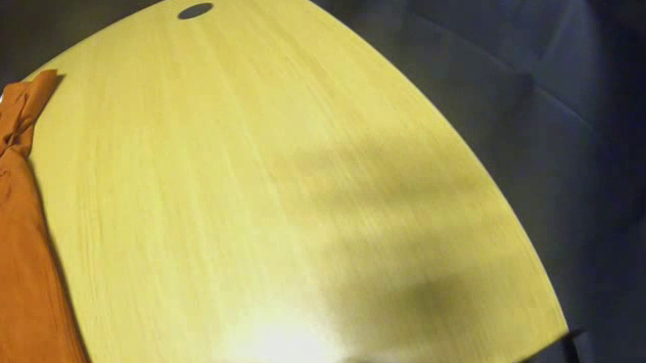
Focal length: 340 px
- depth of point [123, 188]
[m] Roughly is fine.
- 0.25 metres.
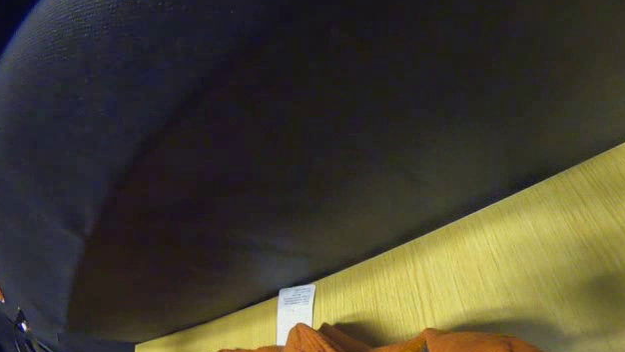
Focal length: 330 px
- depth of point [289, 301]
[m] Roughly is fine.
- 0.27 metres.
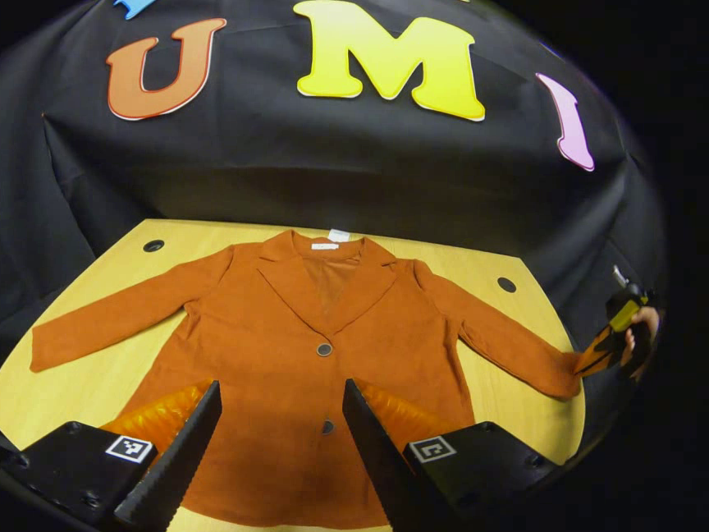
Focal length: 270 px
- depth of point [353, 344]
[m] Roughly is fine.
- 0.35 metres.
